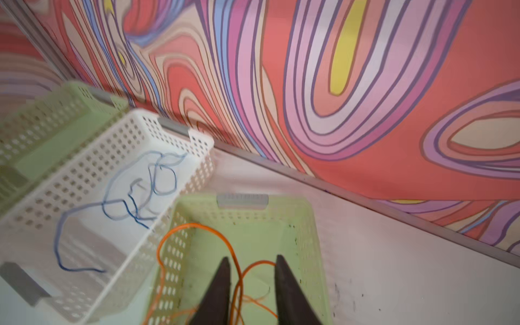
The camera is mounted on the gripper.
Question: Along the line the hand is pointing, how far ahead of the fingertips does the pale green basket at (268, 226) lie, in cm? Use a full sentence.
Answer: Projected onto the approach axis, the distance from the fingertips to the pale green basket at (268, 226) comes to 18.6 centimeters.

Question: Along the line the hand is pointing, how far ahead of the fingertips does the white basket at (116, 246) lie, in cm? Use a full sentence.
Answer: Projected onto the approach axis, the distance from the fingertips to the white basket at (116, 246) comes to 16.1 centimeters.

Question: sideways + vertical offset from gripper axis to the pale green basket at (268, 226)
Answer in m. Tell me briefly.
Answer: You'd move 0.037 meters right and 0.162 meters down.

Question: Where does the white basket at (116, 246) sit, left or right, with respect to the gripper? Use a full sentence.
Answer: To reach the white basket at (116, 246), the hand has to go left.

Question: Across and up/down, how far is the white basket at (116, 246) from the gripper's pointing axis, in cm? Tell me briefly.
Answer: The gripper should go 22.8 centimeters left and 17.8 centimeters down.

